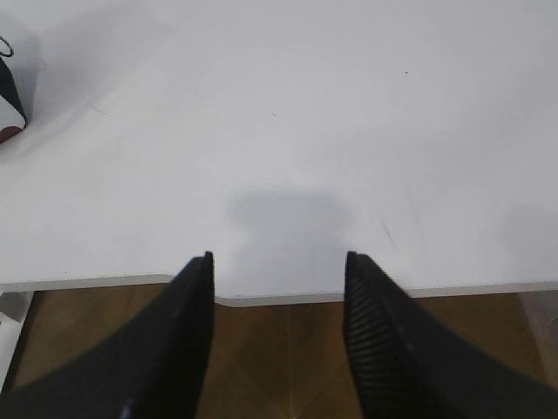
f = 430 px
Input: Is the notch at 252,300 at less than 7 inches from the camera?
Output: No
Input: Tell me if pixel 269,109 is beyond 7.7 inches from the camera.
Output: Yes
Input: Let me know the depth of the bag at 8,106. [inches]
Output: The z-distance from the camera to the bag at 8,106 is 17 inches.
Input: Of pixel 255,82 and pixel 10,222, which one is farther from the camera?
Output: Measured from the camera, the farther of pixel 10,222 and pixel 255,82 is pixel 255,82.
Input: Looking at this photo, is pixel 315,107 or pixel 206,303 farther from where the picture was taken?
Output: When pixel 315,107 and pixel 206,303 are compared by camera distance, the farther is pixel 315,107.
